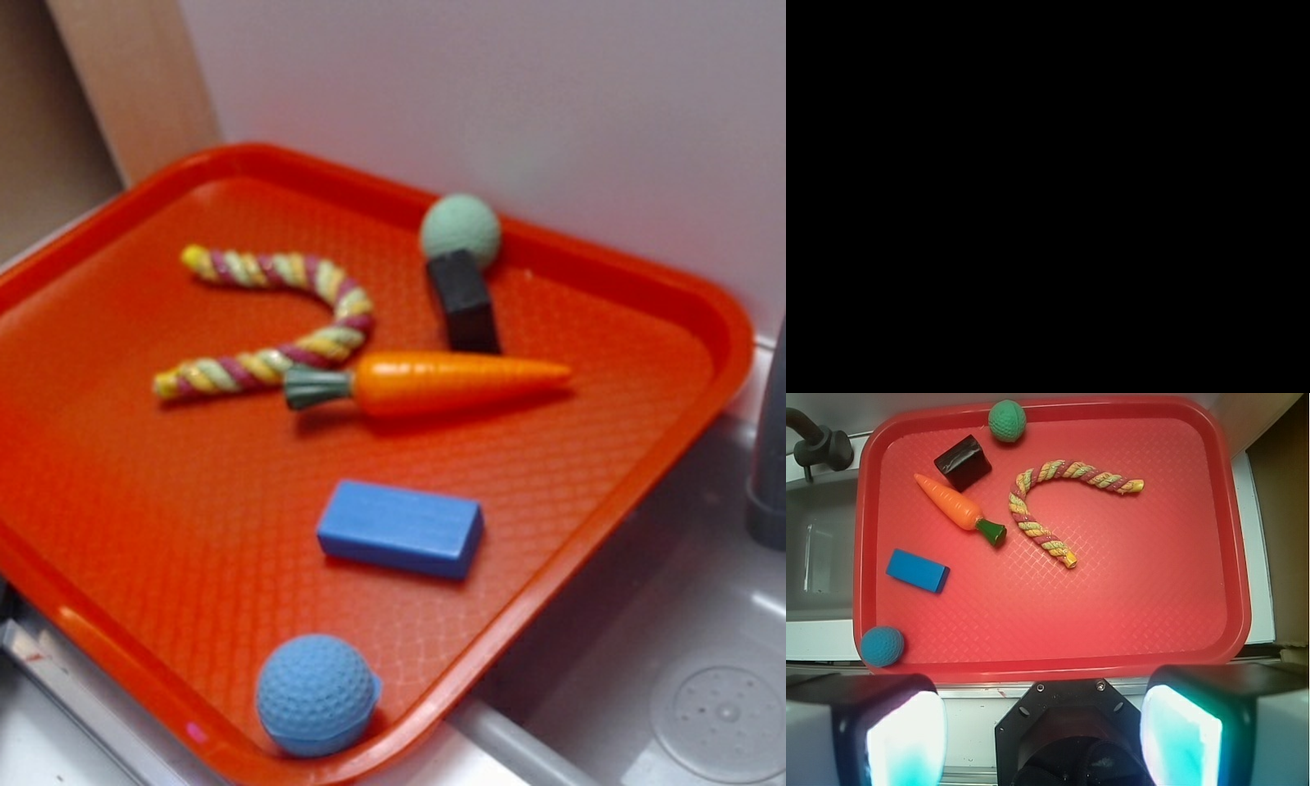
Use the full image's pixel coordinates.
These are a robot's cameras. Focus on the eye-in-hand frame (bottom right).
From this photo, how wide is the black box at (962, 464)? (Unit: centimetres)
4.6 centimetres

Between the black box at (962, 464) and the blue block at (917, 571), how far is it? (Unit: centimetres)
roughly 11.9 centimetres

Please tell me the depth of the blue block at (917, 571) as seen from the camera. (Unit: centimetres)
Somewhere near 27.9 centimetres.

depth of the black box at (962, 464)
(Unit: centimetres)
Roughly 26.7 centimetres.

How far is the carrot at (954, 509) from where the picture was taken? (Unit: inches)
That's 11.0 inches.

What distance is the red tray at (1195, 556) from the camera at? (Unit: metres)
Looks like 0.284 metres.

